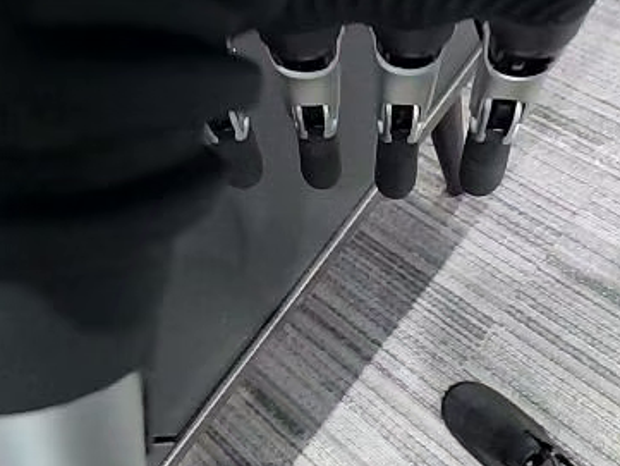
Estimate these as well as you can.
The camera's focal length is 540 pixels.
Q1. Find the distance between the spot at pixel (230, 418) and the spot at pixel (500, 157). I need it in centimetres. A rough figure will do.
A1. 50

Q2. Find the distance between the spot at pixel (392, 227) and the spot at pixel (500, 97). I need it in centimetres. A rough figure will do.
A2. 47

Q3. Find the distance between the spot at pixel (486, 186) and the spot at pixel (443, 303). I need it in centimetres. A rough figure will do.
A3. 40

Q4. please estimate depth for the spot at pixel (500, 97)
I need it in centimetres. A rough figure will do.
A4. 14

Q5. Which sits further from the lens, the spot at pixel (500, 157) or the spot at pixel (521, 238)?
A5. spot at pixel (521, 238)

